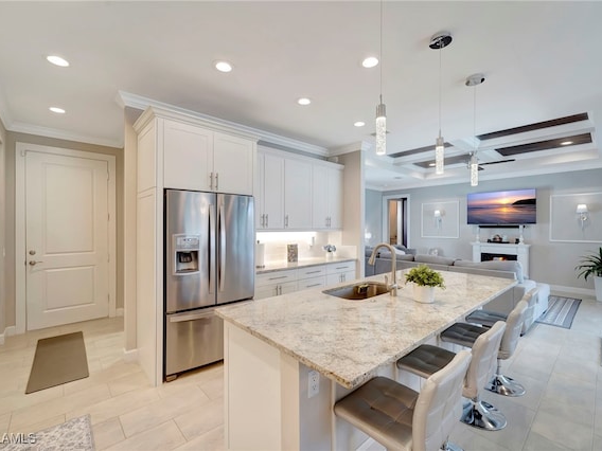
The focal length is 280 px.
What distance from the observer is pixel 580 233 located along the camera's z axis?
601 cm

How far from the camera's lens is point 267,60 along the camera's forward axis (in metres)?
2.32

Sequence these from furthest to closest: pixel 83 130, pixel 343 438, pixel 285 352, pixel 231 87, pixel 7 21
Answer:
pixel 83 130, pixel 231 87, pixel 7 21, pixel 343 438, pixel 285 352

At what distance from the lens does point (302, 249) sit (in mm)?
4809

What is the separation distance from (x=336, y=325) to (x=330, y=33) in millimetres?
1934

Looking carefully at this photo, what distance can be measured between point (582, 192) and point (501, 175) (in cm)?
149

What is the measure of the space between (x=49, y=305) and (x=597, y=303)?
916cm

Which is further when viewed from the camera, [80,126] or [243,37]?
[80,126]

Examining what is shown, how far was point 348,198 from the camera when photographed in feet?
16.1

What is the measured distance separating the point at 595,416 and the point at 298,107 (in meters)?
3.81

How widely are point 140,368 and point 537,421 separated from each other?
11.7 feet

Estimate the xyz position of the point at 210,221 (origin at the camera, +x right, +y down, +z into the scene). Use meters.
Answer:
(-0.92, -0.04, 2.90)

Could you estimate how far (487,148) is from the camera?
5057 millimetres

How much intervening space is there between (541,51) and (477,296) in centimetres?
193

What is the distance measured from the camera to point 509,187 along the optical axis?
6960mm

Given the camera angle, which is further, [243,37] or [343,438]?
[243,37]

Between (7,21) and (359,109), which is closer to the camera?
(7,21)

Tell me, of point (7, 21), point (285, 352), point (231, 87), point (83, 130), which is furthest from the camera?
point (83, 130)

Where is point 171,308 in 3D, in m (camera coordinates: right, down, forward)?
(-1.23, 0.79, 2.71)

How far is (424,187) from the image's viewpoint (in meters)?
8.55

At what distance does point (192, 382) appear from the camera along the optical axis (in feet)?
8.89

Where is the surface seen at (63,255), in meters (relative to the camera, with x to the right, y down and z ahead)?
(-3.44, 0.44, 4.13)

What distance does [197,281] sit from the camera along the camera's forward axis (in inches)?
111
